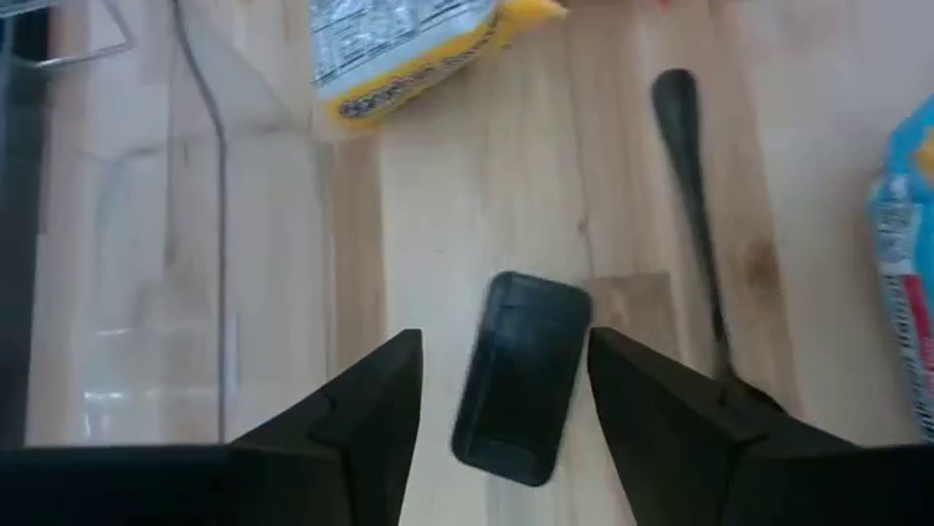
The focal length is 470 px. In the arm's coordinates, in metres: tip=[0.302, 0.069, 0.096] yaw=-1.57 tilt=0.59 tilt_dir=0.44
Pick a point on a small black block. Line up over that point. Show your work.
Small black block: pixel (524, 379)
Going straight down, the gripper lands at: (530, 350)
Gap right in the picture: about -0.002 m
Gap up in the picture: about -0.008 m
Picture right, in the arm's axes = (cos(yaw), sin(yaw)) = (cos(-1.57), sin(-1.57)) = (0.001, -1.000)
Picture up, in the arm's axes = (-sin(yaw), cos(yaw)) = (1.000, 0.001)
Move = gap right * picture right + gap up * picture up = -0.002 * (0.001, -1.000) + (-0.008) * (1.000, 0.001) = (-0.008, 0.002) m
New position = tip + move = (0.302, 0.069) + (-0.008, 0.002) = (0.294, 0.071) m
Distance to move = sqrt((-0.008)^2 + 0.002^2) = 0.008 m
Lined up to begin with (within 0.02 m)? 0.008 < 0.02, so yes
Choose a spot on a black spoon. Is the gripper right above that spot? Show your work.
Black spoon: pixel (693, 219)
Going straight down, the gripper lands at: (530, 350)
Gap right in the picture: about 0.061 m
Gap up in the picture: about 0.056 m
Picture right, in the arm's axes = (cos(yaw), sin(yaw)) = (cos(-1.57), sin(-1.57)) = (0.001, -1.000)
Picture up, in the arm's axes = (-sin(yaw), cos(yaw)) = (1.000, 0.001)
Move = gap right * picture right + gap up * picture up = 0.061 * (0.001, -1.000) + 0.056 * (1.000, 0.001) = (0.056, -0.061) m
New position = tip + move = (0.302, 0.069) + (0.056, -0.061) = (0.358, 0.008) m
Distance to move = sqrt(0.056^2 + (-0.061)^2) = 0.083 m
Lined up (within 0.02 m)? 0.083 >= 0.02, so no
